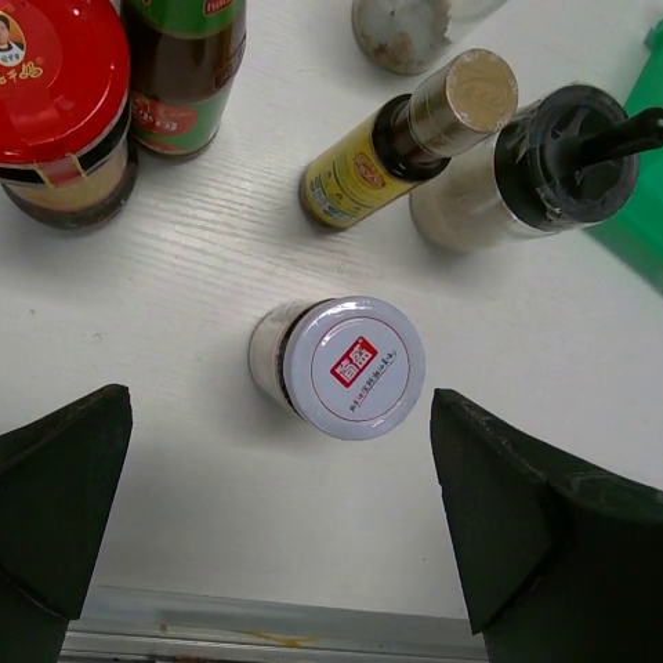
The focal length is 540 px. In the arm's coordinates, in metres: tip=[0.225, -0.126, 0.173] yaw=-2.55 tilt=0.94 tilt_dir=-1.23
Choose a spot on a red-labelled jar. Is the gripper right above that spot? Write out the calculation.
Red-labelled jar: at (18, 82)
Going straight down, the gripper lands at: (199, 370)
Error right in the picture ≈ -0.070 m
Error up in the picture ≈ 0.091 m
Picture right, in the arm's axes = (cos(yaw), sin(yaw)) = (cos(-2.55), sin(-2.55)) = (-0.830, -0.558)
Picture up, in the arm's axes = (-sin(yaw), cos(yaw)) = (0.558, -0.830)
Move = error right * picture right + error up * picture up = -0.070 * (-0.830, -0.558) + 0.091 * (0.558, -0.830) = (0.109, -0.036) m
Target = tip + move = (0.225, -0.126) + (0.109, -0.036) = (0.334, -0.162) m
Distance to move = sqrt(0.109^2 + (-0.036)^2) = 0.115 m
Lined up (within 0.02 m)? 0.115 >= 0.02, so no
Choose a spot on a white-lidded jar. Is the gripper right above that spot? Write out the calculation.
White-lidded jar: at (340, 362)
Going straight down, the gripper lands at: (199, 370)
Error right in the picture ≈ 0.045 m
Error up in the picture ≈ 0.007 m
Picture right, in the arm's axes = (cos(yaw), sin(yaw)) = (cos(-2.55), sin(-2.55)) = (-0.830, -0.558)
Picture up, in the arm's axes = (-sin(yaw), cos(yaw)) = (0.558, -0.830)
Move = error right * picture right + error up * picture up = 0.045 * (-0.830, -0.558) + 0.007 * (0.558, -0.830) = (-0.033, -0.031) m
Target = tip + move = (0.225, -0.126) + (-0.033, -0.031) = (0.192, -0.157) m
Distance to move = sqrt((-0.033)^2 + (-0.031)^2) = 0.045 m
Lined up (within 0.02 m)? 0.045 >= 0.02, so no
